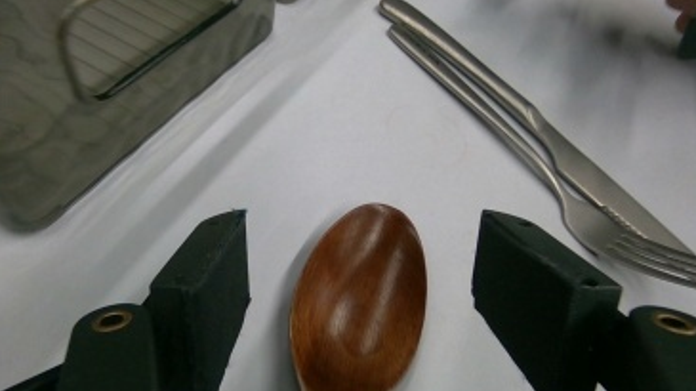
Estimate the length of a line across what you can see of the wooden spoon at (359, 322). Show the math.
Real size ~ 4.3 cm
Endpoints: (290, 322), (424, 322)
Size in pixels = 424 - 290 = 134 px
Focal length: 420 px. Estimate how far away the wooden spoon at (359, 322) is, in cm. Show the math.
Distance = focal length * real size / size in pixels = 420 * 4.3 / 134 = 13.5 cm
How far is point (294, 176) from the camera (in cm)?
16.7
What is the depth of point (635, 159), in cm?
21.8
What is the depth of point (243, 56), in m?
0.196
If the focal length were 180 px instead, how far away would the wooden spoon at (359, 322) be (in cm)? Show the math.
Distance = focal length * real size / size in pixels = 180 * 4.3 / 134 = 5.8 cm
